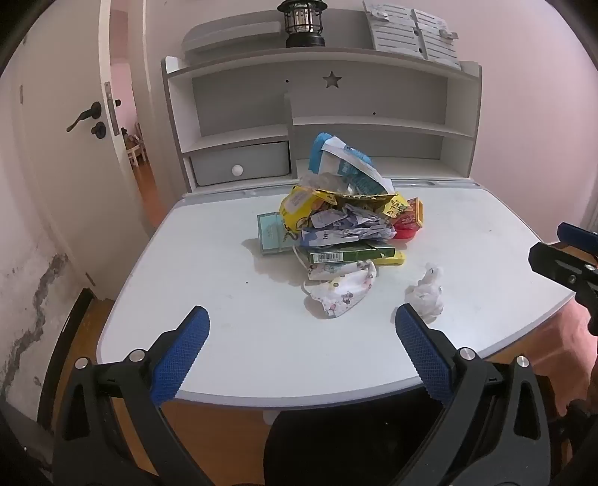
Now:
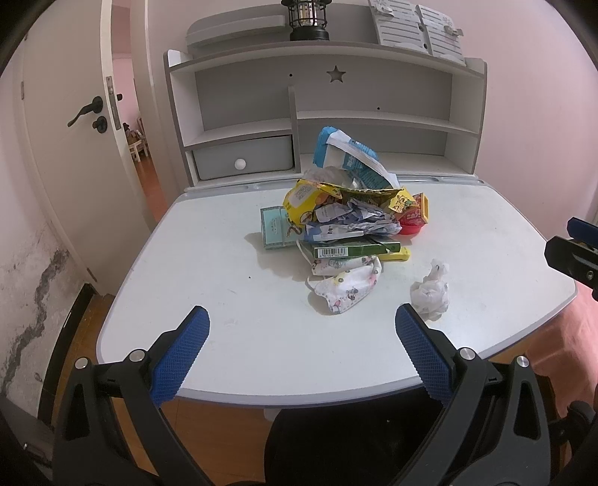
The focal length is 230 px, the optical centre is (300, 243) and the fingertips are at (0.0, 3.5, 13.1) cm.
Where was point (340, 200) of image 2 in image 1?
[335, 206]
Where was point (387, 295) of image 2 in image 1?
[382, 298]
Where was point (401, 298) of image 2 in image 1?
[396, 301]
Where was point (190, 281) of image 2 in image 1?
[188, 285]
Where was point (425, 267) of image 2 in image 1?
[419, 271]
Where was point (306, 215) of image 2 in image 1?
[302, 221]
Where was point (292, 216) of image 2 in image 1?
[288, 222]
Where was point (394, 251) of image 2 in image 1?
[388, 255]
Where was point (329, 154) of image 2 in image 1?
[324, 160]
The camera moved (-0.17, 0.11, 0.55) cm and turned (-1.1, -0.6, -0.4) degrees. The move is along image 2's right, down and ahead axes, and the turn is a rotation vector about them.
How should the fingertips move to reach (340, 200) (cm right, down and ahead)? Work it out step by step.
In image 1: (335, 206)
Lens distortion: small
Corrected for the turn = (335, 206) rotated by (1.1, 0.6, 0.4) degrees = (338, 202)
Parallax in x = 338 - 340 = -2 px, too small to triangulate
Estimated depth ~ 27.3 cm
Right of the camera ~ 4.8 cm
Down from the camera ~ -5.3 cm
Offset = (right, down, depth) - fingertips = (4.8, -5.3, 27.3) - (0.0, 3.5, 13.1) = (4.8, -8.8, 14.2) cm
Between the fingers? no
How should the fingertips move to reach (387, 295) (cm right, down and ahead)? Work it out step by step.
In image 1: (382, 298)
Lens distortion: small
Corrected for the turn = (382, 298) rotated by (1.1, 0.6, 0.4) degrees = (384, 294)
Parallax in x = 384 - 387 = -3 px, too small to triangulate
Estimated depth ~ 23.7 cm
Right of the camera ~ 9.6 cm
Down from the camera ~ 5.7 cm
Offset = (right, down, depth) - fingertips = (9.6, 5.7, 23.7) - (0.0, 3.5, 13.1) = (9.6, 2.2, 10.6) cm
Between the fingers? no
